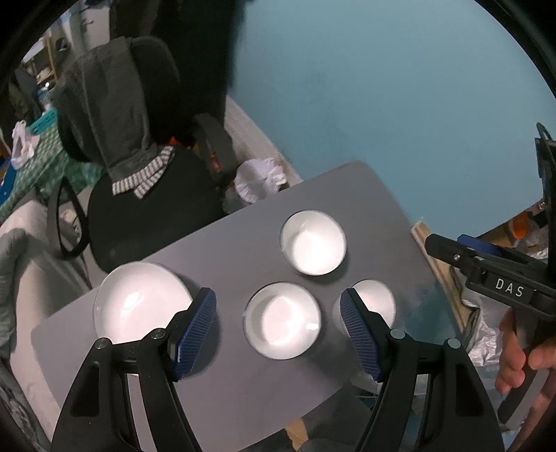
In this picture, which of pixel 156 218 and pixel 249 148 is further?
pixel 249 148

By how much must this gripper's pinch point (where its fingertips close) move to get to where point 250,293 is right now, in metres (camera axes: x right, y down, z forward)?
(-0.043, 0.062, 0.204)

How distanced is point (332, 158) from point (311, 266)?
1.302ft

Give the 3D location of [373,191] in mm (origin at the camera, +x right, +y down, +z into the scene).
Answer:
(236, -107, 479)

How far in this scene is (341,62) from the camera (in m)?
0.38

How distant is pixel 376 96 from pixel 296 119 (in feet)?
1.07

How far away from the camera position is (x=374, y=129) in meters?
0.43

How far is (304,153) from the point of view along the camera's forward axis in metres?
0.70

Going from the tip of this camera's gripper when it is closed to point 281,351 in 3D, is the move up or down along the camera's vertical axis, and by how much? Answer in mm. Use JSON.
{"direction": "down", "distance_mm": 136}

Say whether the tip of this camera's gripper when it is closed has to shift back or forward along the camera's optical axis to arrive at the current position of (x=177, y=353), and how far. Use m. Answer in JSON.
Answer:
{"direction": "back", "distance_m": 0.066}

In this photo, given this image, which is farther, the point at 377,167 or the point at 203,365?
the point at 377,167

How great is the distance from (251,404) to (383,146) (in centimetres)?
60.1

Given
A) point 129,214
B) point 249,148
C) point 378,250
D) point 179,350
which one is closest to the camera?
point 179,350

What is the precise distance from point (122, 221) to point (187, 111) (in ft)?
2.16

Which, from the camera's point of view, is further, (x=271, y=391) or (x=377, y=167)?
(x=377, y=167)

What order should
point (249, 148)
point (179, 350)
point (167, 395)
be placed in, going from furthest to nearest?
point (249, 148), point (179, 350), point (167, 395)

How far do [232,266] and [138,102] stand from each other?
0.59 meters

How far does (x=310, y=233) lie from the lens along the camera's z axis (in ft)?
1.25

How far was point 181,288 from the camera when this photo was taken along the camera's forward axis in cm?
27.2

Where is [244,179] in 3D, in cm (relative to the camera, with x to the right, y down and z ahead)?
(-13.0, -22.2, 83.1)

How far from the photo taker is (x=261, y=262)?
358 millimetres

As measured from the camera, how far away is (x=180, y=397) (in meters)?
0.24

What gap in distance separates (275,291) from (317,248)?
116 mm

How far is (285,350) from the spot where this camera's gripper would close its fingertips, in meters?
0.20

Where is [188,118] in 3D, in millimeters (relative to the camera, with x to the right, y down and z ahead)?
(-452, -593, 908)

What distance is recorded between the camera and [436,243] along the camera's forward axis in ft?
0.44

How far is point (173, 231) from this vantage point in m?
0.57
